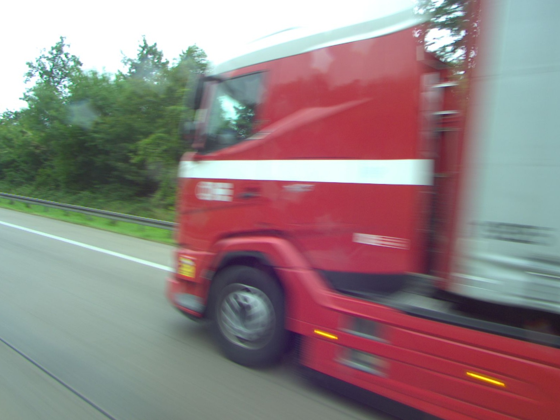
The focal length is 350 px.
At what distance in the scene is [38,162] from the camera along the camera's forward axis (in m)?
30.8

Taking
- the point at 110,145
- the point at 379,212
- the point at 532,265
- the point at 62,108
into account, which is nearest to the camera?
the point at 532,265

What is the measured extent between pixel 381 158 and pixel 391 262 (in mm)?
815

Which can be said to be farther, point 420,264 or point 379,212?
point 379,212

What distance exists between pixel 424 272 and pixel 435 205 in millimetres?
493

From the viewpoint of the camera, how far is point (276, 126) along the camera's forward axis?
3332 millimetres

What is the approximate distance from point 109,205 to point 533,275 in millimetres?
23908

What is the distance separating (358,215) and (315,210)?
0.41 meters

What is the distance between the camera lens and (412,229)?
2.63m

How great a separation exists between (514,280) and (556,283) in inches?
9.7

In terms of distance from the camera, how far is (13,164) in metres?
33.3

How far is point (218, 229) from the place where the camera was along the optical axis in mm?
3835

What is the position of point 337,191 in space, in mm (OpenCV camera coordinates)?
(502, -149, 2958)

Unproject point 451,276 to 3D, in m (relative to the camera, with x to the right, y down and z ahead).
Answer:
(1.25, 0.46, 2.43)

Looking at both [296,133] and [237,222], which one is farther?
[237,222]

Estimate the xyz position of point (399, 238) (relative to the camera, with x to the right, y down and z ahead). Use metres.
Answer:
(0.95, 0.21, 2.66)

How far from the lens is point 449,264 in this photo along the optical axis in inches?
96.4

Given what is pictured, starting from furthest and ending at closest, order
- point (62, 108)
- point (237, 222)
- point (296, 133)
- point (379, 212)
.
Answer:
point (62, 108), point (237, 222), point (296, 133), point (379, 212)

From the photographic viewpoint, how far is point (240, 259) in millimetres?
3557

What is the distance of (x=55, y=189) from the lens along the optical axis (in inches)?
1135

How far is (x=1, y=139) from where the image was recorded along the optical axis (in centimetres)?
3198

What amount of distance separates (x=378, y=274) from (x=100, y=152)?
26.8 metres

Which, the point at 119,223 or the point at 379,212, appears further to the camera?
the point at 119,223
